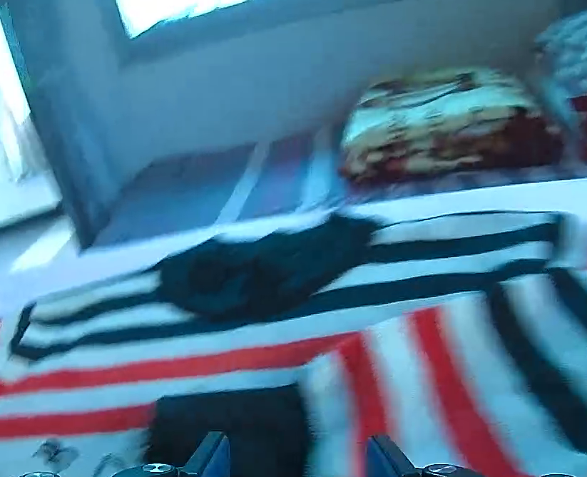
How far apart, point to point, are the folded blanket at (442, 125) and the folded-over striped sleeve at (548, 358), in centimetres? 95.4
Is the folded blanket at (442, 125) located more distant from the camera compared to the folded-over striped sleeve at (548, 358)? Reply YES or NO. YES
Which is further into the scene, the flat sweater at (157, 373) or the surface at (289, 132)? surface at (289, 132)
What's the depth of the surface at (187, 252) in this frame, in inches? 14.8
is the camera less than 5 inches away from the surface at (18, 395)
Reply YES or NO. NO
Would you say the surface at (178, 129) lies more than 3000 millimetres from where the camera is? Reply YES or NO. NO
